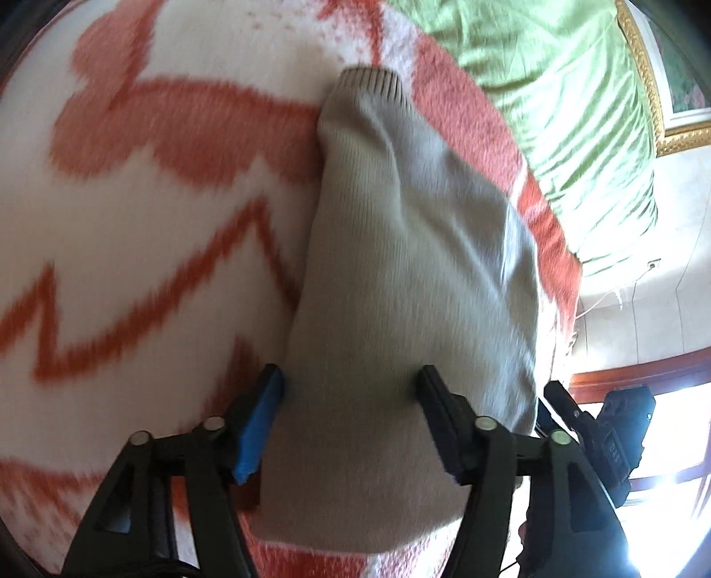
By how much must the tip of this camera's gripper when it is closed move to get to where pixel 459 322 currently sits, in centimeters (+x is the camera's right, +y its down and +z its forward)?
(5.8, -2.2, 1.0)

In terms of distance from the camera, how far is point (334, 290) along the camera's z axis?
12.0 cm

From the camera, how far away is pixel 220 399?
0.118 m

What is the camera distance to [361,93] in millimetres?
144

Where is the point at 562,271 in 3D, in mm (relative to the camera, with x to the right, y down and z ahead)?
(463, -58, 472)

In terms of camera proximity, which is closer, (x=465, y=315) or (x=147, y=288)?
(x=147, y=288)

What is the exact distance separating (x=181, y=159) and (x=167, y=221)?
0.114 ft

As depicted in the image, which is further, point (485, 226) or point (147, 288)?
point (485, 226)

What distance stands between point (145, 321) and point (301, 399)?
81mm

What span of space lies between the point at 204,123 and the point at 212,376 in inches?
5.32

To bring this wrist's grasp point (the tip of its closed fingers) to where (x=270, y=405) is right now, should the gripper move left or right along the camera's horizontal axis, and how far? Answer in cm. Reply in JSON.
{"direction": "left", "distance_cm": 3.1}

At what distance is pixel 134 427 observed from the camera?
89mm

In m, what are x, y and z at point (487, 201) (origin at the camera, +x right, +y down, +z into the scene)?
(0.104, -0.074, 0.184)

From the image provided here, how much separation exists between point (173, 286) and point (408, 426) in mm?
128

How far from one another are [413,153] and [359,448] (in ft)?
0.577

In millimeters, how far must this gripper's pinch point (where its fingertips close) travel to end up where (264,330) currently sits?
48

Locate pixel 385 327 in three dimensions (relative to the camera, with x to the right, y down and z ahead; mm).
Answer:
(14, 13, 119)

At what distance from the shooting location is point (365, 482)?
104 mm

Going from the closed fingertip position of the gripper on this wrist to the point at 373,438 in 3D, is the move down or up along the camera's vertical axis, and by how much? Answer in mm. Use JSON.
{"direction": "down", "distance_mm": 28}

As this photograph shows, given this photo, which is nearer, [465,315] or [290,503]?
[290,503]

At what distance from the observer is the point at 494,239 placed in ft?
0.585

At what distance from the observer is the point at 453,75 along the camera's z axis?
0.689 feet

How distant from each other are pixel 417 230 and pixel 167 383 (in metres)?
0.150

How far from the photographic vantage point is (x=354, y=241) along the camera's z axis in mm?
124

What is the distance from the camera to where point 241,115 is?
12.6 cm
